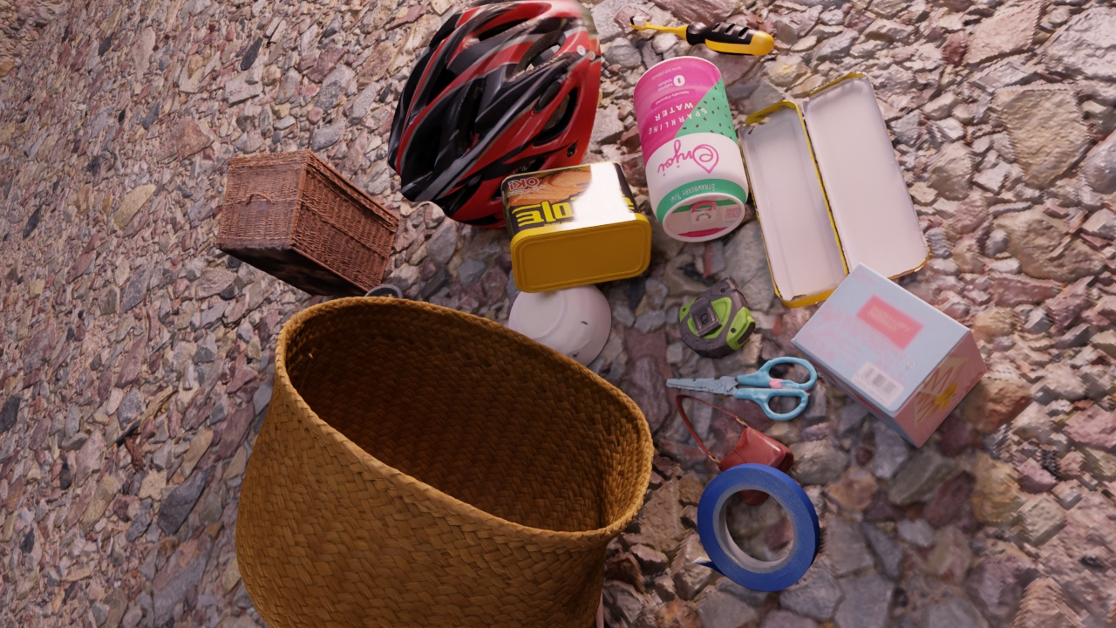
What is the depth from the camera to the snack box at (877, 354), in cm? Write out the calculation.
Edges: (826, 299), (961, 400)
Real size across the view ≈ 12.3 cm
Size in the image = sqrt((961 - 826)^2 + (400 - 299)^2) = 169 px
Focal length ≈ 800 px
Depth = focal length * real size / size in the image = 800 * 12.3 / 169 = 58.2 cm
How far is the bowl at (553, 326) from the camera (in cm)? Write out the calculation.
Edges: (507, 324), (611, 324)
Real size across the view ≈ 10.3 cm
Size in the image = 611 - 507 = 104 px
Depth = focal length * real size / size in the image = 800 * 10.3 / 104 = 79.2 cm
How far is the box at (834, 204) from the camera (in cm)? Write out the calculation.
Edges: (828, 83), (896, 279)
Real size across the view ≈ 18.2 cm
Size in the image = sqrt((896 - 828)^2 + (279 - 83)^2) = 207 px
Depth = focal length * real size / size in the image = 800 * 18.2 / 207 = 70.3 cm
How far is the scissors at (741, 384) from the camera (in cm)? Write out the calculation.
Edges: (666, 386), (805, 359)
Real size across the view ≈ 12.1 cm
Size in the image = sqrt((805 - 666)^2 + (386 - 359)^2) = 142 px
Depth = focal length * real size / size in the image = 800 * 12.1 / 142 = 68.2 cm
